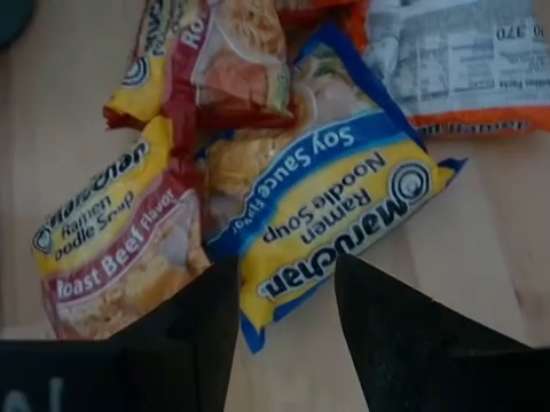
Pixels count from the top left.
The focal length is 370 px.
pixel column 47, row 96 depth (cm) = 26.2
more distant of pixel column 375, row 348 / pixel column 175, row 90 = pixel column 175, row 90
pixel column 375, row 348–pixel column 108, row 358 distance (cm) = 6.1
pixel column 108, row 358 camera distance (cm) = 3.4
